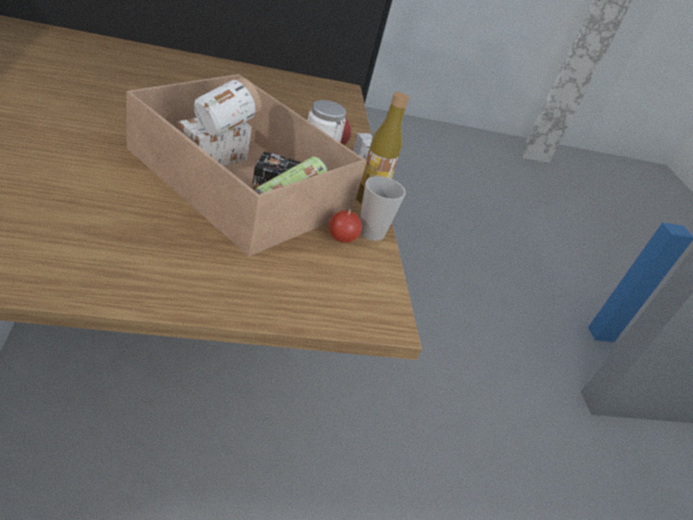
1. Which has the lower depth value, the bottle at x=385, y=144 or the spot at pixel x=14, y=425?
Going with the bottle at x=385, y=144.
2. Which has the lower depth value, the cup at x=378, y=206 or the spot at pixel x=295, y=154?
Going with the cup at x=378, y=206.
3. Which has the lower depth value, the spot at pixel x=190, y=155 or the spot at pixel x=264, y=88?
Going with the spot at pixel x=190, y=155.
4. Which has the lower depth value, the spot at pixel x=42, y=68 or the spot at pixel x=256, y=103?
Going with the spot at pixel x=256, y=103.
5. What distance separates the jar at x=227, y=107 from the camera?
I'd estimate 103.5 cm.
